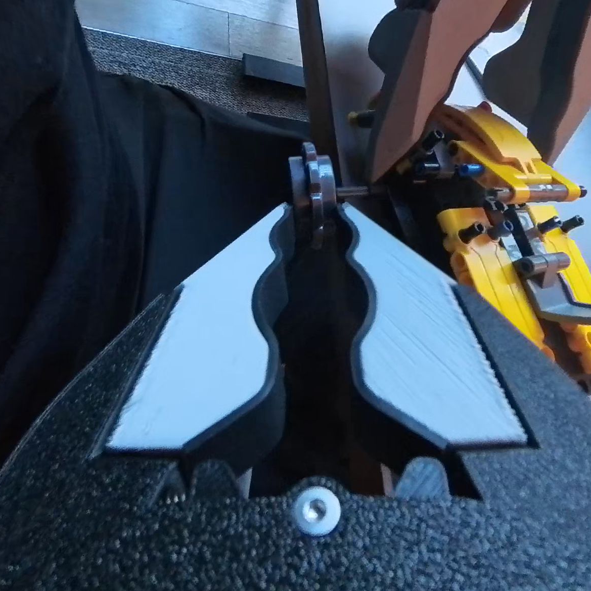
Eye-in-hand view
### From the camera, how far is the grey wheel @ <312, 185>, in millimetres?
135 millimetres

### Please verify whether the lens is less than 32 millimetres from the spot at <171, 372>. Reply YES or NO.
NO

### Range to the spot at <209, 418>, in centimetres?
7 centimetres

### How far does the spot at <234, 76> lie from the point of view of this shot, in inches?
40 inches

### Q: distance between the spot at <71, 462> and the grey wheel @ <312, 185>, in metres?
0.10 metres

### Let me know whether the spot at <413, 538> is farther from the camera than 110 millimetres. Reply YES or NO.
NO

